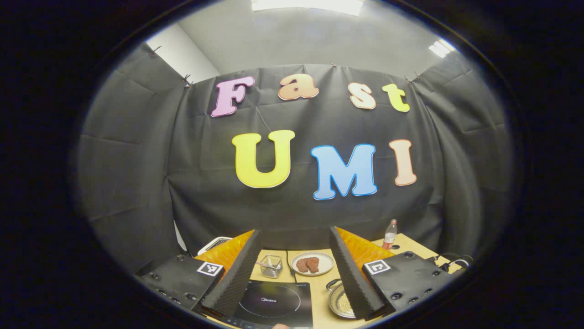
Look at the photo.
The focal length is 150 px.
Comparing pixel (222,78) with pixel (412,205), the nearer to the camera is pixel (412,205).
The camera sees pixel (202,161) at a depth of 76.3 cm.
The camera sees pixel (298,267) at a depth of 54.4 cm.
